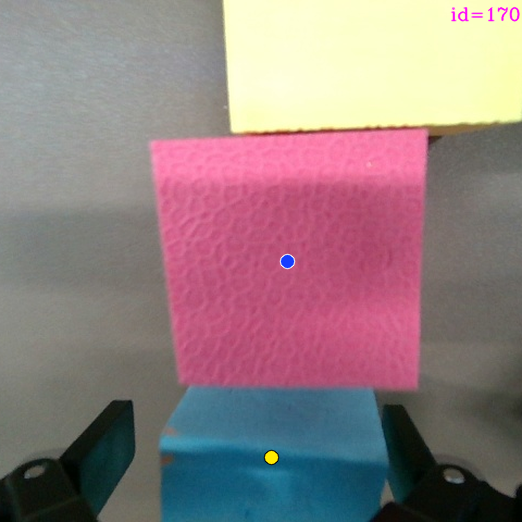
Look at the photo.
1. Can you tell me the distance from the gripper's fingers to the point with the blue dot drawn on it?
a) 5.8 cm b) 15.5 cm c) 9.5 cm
c
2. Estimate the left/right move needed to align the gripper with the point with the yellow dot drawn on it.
right by 0.7 cm
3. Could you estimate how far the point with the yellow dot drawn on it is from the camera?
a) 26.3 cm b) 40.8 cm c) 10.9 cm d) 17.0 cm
c
